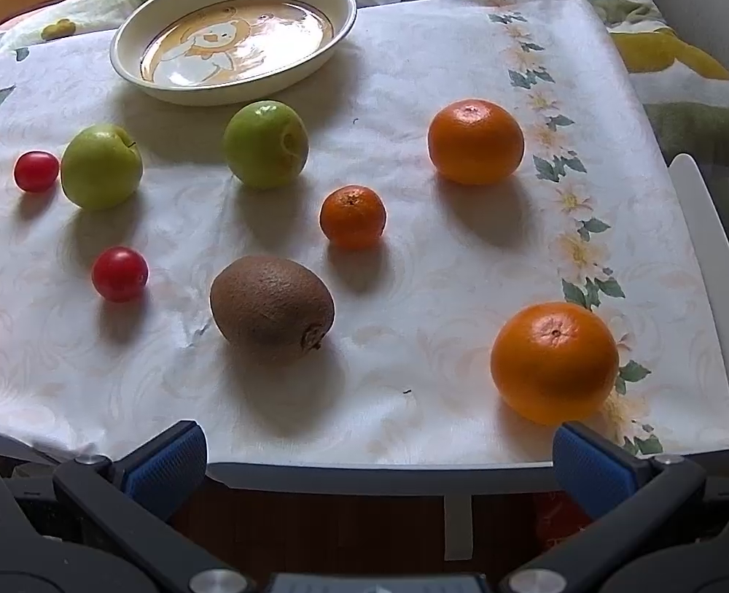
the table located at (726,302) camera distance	253 millimetres.
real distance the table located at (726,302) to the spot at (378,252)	200 millimetres.
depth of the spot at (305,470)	216 millimetres.
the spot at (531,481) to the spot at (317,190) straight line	205 millimetres.
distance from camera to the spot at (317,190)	324 millimetres.
